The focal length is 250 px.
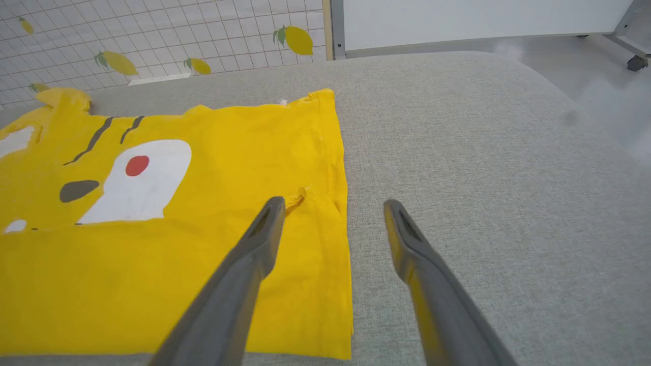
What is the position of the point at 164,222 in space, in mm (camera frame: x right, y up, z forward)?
(-123, -30, 189)

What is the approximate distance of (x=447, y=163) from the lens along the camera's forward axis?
0.710 feet

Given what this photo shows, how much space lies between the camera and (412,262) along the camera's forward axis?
8.6cm

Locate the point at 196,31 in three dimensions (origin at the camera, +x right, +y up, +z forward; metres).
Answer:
(-0.387, 0.453, 0.735)

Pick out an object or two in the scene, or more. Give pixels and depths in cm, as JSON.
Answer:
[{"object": "garment", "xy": [152, 229], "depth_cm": 18.6}]

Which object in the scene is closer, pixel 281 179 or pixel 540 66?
pixel 281 179

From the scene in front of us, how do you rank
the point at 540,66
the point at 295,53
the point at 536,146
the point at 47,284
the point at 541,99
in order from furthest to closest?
the point at 540,66
the point at 295,53
the point at 541,99
the point at 536,146
the point at 47,284

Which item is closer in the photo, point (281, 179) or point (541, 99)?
point (281, 179)

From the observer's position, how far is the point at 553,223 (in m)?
0.183

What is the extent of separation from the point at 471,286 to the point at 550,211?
9.7 centimetres

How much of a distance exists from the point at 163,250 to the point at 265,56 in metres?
0.782

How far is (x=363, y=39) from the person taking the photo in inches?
37.34

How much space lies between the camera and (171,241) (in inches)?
7.05

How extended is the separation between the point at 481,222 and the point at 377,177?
0.084 m

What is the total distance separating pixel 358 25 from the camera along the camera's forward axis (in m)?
0.907

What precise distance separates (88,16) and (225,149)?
864 mm

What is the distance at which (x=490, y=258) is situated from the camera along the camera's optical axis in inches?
6.61

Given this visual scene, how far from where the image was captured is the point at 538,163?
0.219 m
